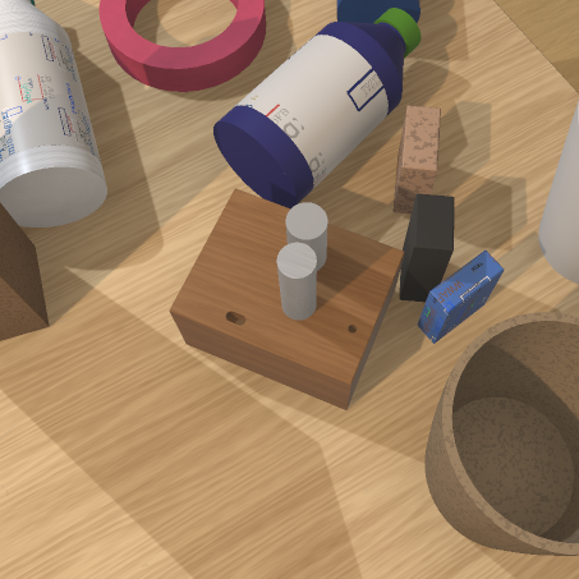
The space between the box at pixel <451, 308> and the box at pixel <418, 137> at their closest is 2 inches.
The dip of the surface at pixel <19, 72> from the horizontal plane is 6°.
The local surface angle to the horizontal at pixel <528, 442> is 0°.
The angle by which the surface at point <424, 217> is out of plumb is 90°.
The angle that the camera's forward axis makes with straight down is 22°.
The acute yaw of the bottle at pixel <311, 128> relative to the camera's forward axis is 46°.
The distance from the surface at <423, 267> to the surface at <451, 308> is 1 inch.
